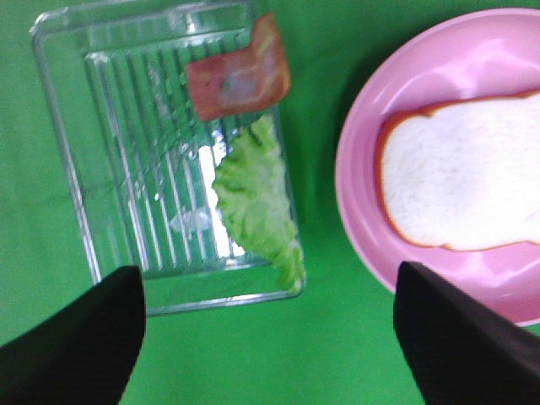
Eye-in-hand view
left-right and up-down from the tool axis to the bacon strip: left: 1.3 centimetres, up: 3.8 centimetres
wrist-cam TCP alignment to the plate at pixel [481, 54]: right: 14.1 centimetres, up: 5.4 centimetres
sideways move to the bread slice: right: 12.4 centimetres
